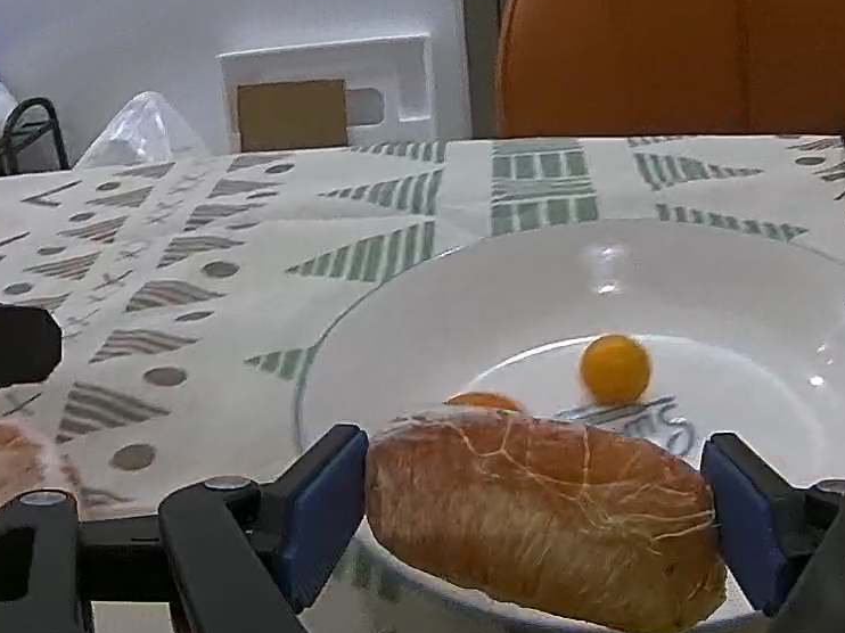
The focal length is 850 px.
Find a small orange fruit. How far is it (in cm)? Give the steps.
Position in the image: (618, 371)
Edges: (580, 370), (650, 370)
Size in the image = 650 - 580 = 70 px
Real size ~ 2.4 cm
Depth = focal length * real size / size in the image = 850 * 2.4 / 70 = 29.1 cm
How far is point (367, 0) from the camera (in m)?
1.678
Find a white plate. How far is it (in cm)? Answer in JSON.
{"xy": [771, 340], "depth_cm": 30.5}
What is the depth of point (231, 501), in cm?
9.5
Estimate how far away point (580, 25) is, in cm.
72.0
